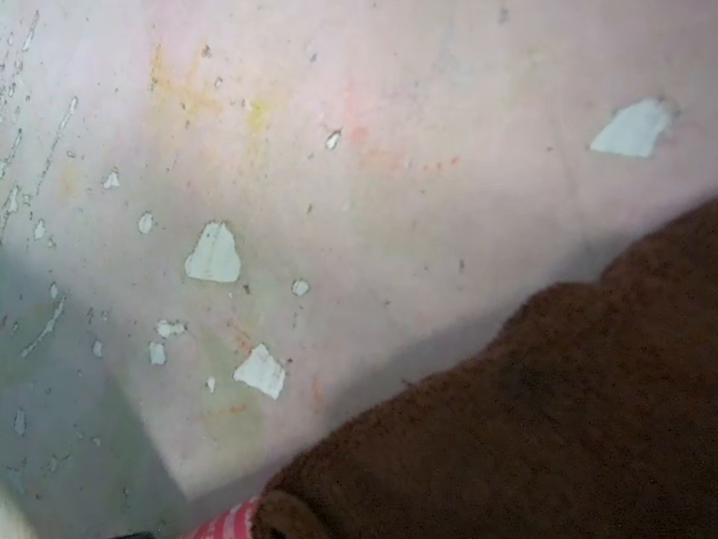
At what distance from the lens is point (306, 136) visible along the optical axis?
4.71 inches

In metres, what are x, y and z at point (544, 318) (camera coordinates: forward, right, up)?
(0.090, 0.032, -0.009)

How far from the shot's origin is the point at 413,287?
0.108 m

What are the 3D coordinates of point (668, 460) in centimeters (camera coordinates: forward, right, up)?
(8.0, 4.7, -2.8)

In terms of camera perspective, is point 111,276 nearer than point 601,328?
No

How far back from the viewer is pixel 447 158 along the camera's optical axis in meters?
0.107

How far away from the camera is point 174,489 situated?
0.433 ft

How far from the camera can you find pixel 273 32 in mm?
124

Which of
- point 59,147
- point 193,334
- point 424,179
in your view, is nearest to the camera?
point 424,179

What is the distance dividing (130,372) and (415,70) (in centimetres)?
12.2

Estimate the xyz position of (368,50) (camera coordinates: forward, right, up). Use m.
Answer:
(0.114, 0.001, 0.049)

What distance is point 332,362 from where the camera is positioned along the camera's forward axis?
0.114 metres

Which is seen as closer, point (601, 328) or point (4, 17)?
point (601, 328)

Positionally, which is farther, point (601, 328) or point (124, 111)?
point (124, 111)

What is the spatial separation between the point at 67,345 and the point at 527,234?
0.522 feet

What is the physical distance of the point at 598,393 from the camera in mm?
84

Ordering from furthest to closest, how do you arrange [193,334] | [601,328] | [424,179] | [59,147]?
[59,147] → [193,334] → [424,179] → [601,328]

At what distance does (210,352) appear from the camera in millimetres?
128

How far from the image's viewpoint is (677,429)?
0.081 meters

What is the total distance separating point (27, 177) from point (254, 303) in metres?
0.127

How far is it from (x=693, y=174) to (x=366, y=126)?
0.062 metres

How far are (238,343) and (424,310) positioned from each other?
0.054 meters

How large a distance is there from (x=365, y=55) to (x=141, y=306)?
9.9 centimetres
